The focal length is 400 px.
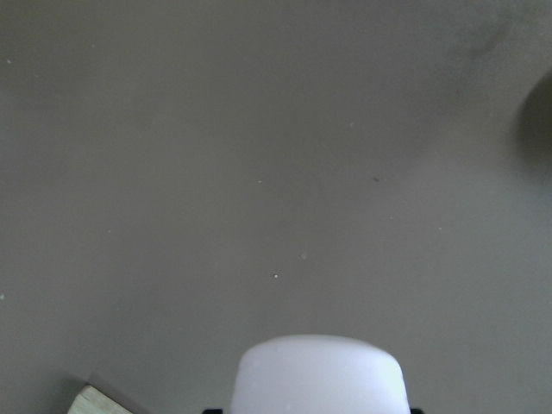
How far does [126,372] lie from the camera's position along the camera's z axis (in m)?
0.400

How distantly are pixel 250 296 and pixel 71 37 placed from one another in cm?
28.4

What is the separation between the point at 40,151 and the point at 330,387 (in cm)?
36.7

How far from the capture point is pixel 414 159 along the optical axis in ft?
1.087

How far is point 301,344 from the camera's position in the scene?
131 mm

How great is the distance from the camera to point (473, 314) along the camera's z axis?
344 millimetres

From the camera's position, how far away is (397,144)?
0.332 m

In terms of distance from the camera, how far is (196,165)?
357 millimetres

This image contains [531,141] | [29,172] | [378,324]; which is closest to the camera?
[531,141]

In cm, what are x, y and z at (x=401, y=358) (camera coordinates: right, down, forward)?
(11.2, 13.7, 35.8)

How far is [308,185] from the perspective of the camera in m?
0.347

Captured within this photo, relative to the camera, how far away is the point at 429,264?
343mm

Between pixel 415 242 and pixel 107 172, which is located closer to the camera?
pixel 415 242

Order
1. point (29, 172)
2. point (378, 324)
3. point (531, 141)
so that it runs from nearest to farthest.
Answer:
point (531, 141)
point (378, 324)
point (29, 172)

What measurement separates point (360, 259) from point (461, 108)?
14.9 centimetres

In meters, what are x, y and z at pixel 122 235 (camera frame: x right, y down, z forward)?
(-0.146, 0.029, 0.378)

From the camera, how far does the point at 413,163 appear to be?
1.089 ft

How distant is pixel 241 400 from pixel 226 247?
247 mm

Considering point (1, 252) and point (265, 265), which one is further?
point (1, 252)

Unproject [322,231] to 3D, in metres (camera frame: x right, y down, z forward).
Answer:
(0.040, 0.023, 0.351)

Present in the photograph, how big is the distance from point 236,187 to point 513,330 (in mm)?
269

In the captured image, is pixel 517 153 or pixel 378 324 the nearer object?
pixel 517 153

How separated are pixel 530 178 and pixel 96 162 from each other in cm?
37.6
